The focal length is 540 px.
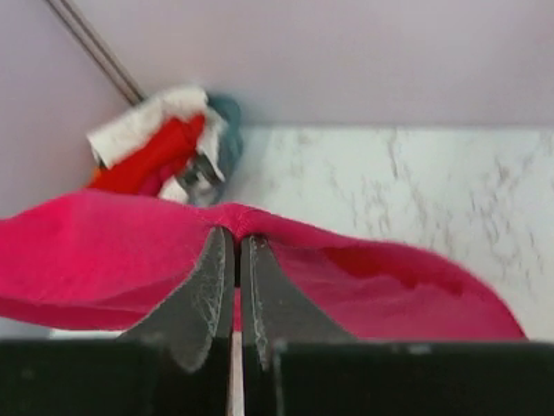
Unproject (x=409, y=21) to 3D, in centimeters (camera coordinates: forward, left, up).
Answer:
(68.6, -17.0, 24.0)

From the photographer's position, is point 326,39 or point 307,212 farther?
point 307,212

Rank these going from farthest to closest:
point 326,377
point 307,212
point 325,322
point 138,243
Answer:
point 307,212, point 138,243, point 325,322, point 326,377

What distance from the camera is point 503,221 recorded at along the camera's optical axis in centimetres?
69.9

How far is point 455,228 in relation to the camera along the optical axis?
0.722 m

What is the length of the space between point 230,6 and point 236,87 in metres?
0.183

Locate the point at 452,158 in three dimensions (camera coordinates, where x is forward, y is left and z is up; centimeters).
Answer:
(78.8, -25.2, 7.3)

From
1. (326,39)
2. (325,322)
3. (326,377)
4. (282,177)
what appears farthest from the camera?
(282,177)

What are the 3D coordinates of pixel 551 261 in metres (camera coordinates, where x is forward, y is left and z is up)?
(0.646, -0.317, -0.061)

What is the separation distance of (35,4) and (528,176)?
817 mm

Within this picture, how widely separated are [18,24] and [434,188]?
2.342ft

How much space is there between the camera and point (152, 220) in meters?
0.172

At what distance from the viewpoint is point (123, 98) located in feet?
3.480

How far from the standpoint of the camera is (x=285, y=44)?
80.5cm

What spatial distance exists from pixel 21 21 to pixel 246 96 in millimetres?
401

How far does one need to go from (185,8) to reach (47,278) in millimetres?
723

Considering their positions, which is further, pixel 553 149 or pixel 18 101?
pixel 18 101

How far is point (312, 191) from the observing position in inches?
33.92

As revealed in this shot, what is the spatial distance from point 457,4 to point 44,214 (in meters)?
0.600

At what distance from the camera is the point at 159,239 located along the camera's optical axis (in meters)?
0.172

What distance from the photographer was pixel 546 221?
2.220 feet

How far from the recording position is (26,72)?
878 mm

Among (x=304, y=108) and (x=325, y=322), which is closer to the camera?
(x=325, y=322)
